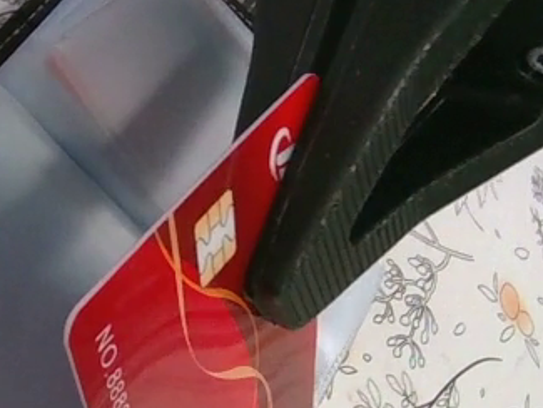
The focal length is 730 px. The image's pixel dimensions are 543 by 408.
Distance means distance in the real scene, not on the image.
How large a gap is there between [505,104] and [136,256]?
8.3 centimetres

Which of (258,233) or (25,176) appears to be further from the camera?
(25,176)

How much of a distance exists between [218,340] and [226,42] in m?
0.102

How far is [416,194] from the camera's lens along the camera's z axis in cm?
12.3

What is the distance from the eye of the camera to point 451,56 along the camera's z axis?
0.104m

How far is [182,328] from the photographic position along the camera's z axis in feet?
0.299

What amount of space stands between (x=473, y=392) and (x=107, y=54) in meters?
0.150

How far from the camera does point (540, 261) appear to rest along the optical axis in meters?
0.288

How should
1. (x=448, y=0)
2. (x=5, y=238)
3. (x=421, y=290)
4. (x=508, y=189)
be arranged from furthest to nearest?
(x=508, y=189) → (x=421, y=290) → (x=5, y=238) → (x=448, y=0)

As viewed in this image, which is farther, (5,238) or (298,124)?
(5,238)

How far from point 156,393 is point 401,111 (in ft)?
0.163

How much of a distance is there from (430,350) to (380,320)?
22 mm

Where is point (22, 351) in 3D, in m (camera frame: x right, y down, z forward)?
(-0.042, 0.025, 0.117)

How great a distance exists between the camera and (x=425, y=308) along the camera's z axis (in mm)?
226

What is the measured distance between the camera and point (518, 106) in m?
0.137

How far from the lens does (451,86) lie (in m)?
0.139

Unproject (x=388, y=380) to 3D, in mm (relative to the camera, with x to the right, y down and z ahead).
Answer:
(30, 47, 203)

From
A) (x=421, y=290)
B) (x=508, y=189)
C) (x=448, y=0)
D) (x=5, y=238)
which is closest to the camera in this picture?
(x=448, y=0)

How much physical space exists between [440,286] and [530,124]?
10.7 cm

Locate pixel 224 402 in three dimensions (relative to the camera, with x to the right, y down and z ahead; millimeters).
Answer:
(-7, 30, 108)

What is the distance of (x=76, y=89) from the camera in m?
0.143

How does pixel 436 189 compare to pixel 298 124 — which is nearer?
pixel 298 124

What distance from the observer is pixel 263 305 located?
0.104 meters
